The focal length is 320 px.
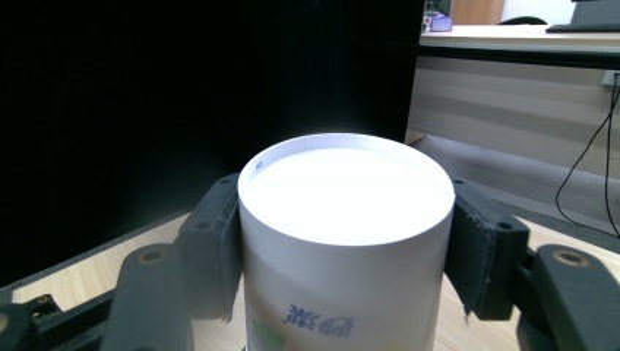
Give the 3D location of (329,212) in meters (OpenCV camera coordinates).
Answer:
(0.005, 0.009, 0.076)

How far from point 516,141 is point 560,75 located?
30.3cm

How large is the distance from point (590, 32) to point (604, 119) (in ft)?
1.101

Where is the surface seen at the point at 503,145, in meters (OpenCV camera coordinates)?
(0.881, -0.133, 1.434)

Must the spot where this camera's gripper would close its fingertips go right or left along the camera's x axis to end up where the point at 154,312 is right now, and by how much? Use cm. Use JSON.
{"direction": "left", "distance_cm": 3.5}

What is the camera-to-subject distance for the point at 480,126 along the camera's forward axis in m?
1.482

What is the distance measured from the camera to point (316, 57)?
137.3cm

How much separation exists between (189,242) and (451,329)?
285 mm

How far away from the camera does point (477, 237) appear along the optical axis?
0.257 ft

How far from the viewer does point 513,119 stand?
4.463 feet

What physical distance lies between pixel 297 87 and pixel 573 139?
1.111 m

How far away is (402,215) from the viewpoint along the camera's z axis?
0.245 ft

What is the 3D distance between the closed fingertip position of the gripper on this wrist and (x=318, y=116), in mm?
1379

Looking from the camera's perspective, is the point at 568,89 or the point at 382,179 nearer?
the point at 382,179

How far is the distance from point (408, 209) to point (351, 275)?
0.071ft

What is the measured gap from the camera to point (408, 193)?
83 mm

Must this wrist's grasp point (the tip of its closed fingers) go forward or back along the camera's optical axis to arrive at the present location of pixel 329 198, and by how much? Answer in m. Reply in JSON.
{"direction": "back", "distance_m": 0.031}

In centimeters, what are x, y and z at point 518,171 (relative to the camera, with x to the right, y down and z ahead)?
(96.1, -1.4, 145.3)

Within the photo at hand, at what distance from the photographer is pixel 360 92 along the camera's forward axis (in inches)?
58.69

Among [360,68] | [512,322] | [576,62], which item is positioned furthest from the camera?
[360,68]

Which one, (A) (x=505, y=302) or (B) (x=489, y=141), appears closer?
(A) (x=505, y=302)

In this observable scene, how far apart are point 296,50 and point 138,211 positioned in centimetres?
84.3

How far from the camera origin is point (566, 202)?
131.6 centimetres

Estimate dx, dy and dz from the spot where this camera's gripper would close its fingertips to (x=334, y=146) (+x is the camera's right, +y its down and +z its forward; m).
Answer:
(0.001, -0.017, 0.009)

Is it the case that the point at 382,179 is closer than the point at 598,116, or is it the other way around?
the point at 382,179

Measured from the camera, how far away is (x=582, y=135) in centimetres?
120.2

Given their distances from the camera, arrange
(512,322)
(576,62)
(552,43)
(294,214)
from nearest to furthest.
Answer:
(294,214)
(512,322)
(576,62)
(552,43)
